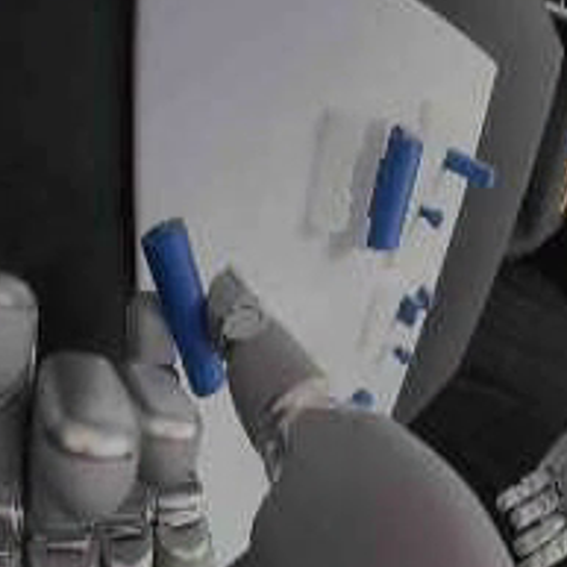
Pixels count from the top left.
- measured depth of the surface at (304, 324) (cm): 26.3
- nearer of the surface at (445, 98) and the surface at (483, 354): surface at (445, 98)
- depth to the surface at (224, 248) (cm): 18.7
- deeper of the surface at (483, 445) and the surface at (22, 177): surface at (483, 445)
